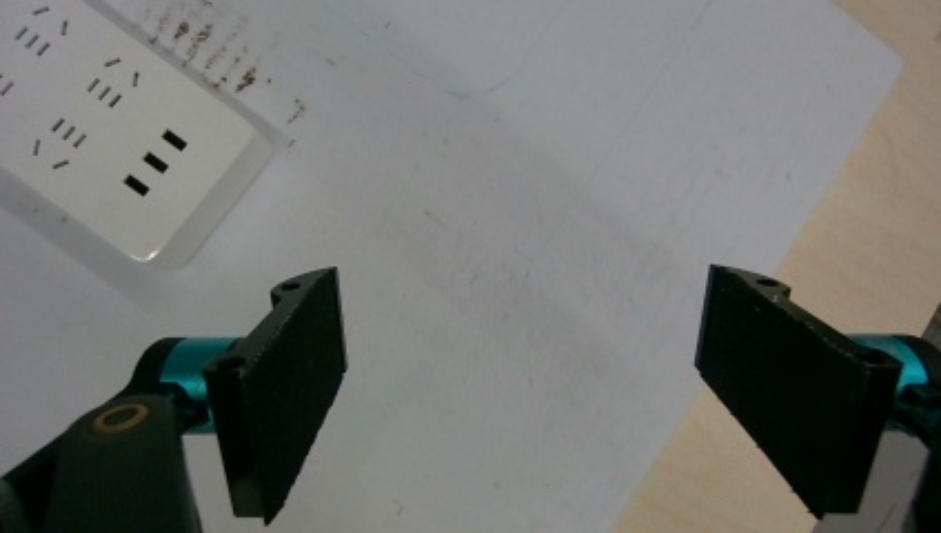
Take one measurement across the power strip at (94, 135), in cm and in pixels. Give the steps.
True size ~ 8.5 cm
Endpoints: (49, 198), (155, 53)
Size in pixels = sqrt((155 - 49)**2 + (198 - 53)**2) = 180 px
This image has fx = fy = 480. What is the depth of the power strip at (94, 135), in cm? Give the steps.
Depth = focal length * true size / size in pixels = 480 * 8.5 / 180 = 22.7 cm
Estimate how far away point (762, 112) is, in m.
0.30
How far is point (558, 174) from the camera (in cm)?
28.1
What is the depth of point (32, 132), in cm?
22.6
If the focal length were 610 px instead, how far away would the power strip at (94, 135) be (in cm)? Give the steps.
Depth = focal length * true size / size in pixels = 610 * 8.5 / 180 = 28.8 cm
